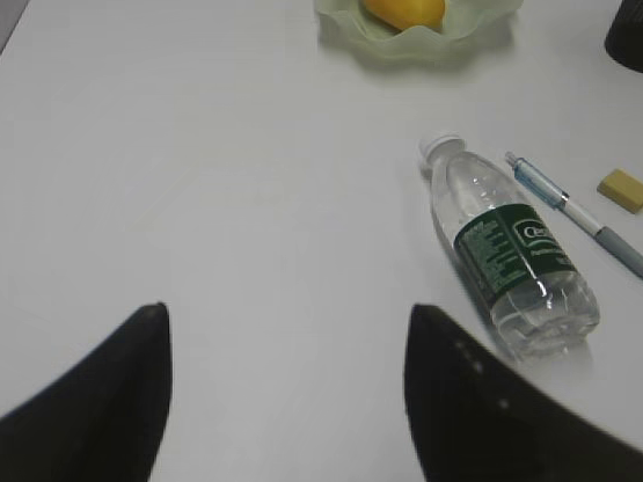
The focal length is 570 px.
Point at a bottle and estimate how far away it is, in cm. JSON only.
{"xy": [512, 253], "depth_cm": 35.4}
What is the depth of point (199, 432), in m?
0.34
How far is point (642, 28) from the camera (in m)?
0.52
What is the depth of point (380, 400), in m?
0.35
